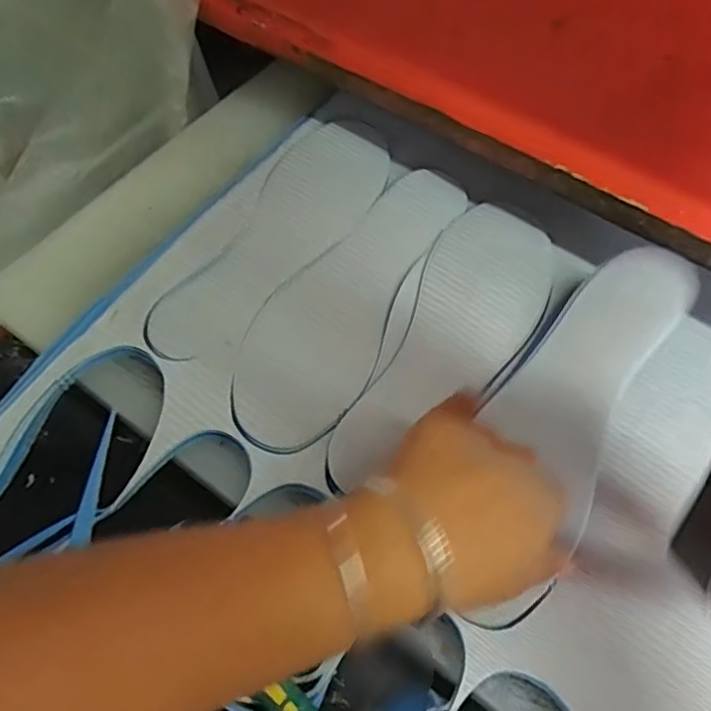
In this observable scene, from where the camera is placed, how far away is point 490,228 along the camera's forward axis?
1.572ft

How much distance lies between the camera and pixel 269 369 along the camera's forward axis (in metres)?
0.419

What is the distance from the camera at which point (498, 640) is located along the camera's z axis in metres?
0.340

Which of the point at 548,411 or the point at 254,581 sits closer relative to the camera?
the point at 254,581

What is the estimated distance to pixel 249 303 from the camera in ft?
1.449

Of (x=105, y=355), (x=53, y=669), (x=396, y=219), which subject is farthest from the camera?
(x=396, y=219)

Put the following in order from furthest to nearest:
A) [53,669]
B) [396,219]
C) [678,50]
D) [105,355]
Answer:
[396,219], [105,355], [678,50], [53,669]

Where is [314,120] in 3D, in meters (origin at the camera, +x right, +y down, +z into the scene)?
(-0.037, -0.209, 0.537)

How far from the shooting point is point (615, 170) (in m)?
0.406

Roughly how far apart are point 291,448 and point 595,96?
301 millimetres

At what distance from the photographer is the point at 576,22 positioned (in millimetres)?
368

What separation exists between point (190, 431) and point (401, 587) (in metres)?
0.202

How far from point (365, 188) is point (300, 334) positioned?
14.7cm

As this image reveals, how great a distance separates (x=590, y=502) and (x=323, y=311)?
219mm

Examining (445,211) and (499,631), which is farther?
(445,211)

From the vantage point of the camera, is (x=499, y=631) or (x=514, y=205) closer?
(x=499, y=631)

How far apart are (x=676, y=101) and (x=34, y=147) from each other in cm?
54.3

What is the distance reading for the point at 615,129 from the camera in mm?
391

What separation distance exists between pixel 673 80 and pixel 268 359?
304mm

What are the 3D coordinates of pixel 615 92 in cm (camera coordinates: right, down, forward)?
(16.4, -16.6, 37.9)

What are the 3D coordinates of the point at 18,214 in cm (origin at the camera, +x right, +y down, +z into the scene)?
(-34.4, -14.3, 61.4)

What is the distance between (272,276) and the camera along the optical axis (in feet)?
1.469

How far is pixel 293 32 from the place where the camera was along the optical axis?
1.632 ft
